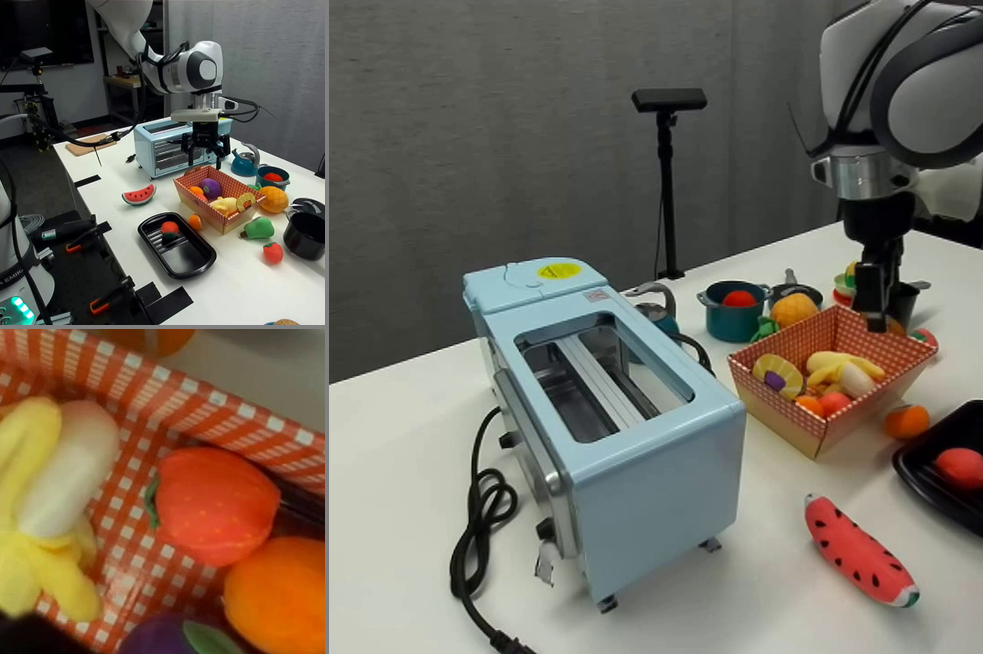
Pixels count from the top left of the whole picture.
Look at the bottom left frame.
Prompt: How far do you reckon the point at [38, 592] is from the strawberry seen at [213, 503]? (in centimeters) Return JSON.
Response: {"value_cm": 8.7}

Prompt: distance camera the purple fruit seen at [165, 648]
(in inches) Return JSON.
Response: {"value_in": 12.5}

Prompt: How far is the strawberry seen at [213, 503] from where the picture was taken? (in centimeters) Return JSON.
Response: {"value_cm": 30.8}

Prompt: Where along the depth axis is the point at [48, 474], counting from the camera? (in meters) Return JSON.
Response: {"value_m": 0.289}

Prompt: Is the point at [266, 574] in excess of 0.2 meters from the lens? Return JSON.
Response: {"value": true}

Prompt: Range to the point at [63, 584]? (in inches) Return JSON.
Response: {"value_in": 12.3}

